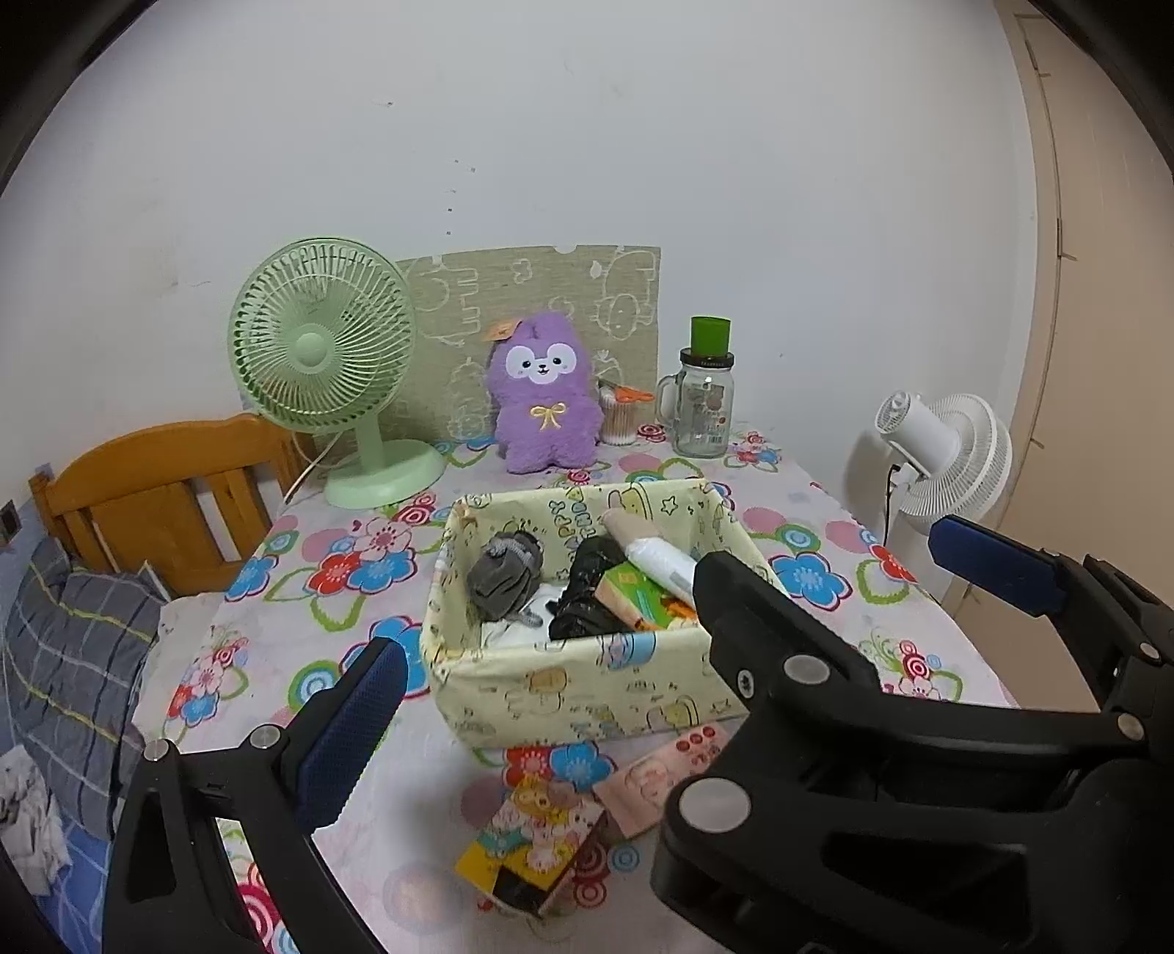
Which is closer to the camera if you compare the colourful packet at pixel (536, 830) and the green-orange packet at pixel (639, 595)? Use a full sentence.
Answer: Measured from the camera, the closer of the colourful packet at pixel (536, 830) and the green-orange packet at pixel (639, 595) is the colourful packet.
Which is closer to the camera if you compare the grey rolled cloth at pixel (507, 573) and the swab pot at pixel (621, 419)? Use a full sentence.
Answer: Measured from the camera, the closer of the grey rolled cloth at pixel (507, 573) and the swab pot at pixel (621, 419) is the grey rolled cloth.
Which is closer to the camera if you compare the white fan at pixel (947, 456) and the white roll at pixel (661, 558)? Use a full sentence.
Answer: Measured from the camera, the closer of the white fan at pixel (947, 456) and the white roll at pixel (661, 558) is the white roll.
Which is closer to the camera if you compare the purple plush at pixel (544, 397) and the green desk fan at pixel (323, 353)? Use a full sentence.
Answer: Measured from the camera, the closer of the purple plush at pixel (544, 397) and the green desk fan at pixel (323, 353) is the green desk fan.
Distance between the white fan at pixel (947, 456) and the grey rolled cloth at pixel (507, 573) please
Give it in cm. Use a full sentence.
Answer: A string stretched from the white fan at pixel (947, 456) to the grey rolled cloth at pixel (507, 573) would measure 77 cm.
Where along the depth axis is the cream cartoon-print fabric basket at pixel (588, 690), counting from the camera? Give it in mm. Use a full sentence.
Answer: From the viewpoint of this photo, the cream cartoon-print fabric basket at pixel (588, 690) is 219 mm away.
